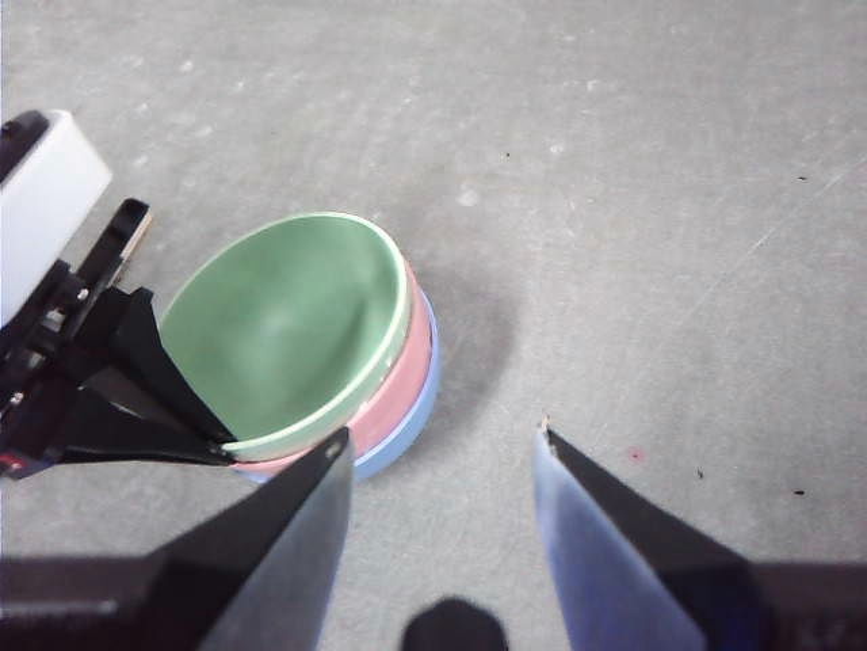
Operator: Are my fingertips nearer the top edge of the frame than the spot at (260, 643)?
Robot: Yes
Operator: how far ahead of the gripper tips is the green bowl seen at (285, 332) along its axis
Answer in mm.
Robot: 230 mm
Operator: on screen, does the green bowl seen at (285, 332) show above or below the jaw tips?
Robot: Above
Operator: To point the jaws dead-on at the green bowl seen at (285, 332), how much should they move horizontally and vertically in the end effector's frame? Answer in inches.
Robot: Left by 3.8 in / down by 2.7 in
